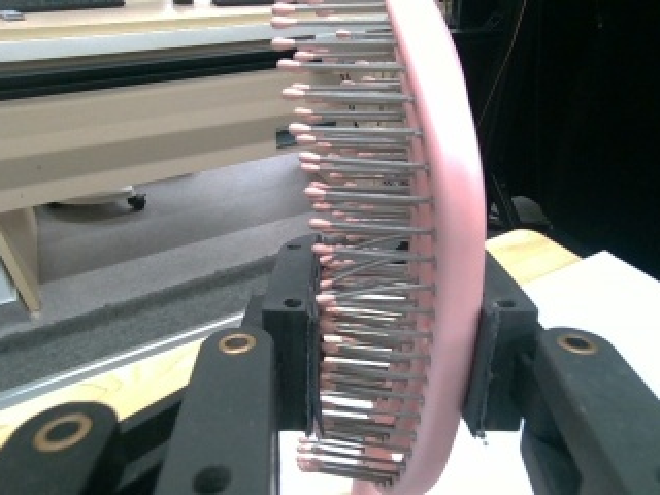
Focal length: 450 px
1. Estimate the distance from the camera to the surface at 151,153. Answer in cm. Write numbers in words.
One hundred twenty-six centimetres.
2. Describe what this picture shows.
A black two-jaw gripper holds a pink hairbrush with grey, pink-tipped bristles above a wooden table with white paper on it, with a desk and grey carpet in the background.
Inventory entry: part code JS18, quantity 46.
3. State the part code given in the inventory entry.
The part code is JS18.
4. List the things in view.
A pink hairbrush, black gripper jaws, a wooden table, white paper, a beige desk, grey carpet and a caster wheel.
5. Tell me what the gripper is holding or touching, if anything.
The gripper is holding a pink hairbrush.
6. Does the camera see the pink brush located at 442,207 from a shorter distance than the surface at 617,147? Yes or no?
Yes.
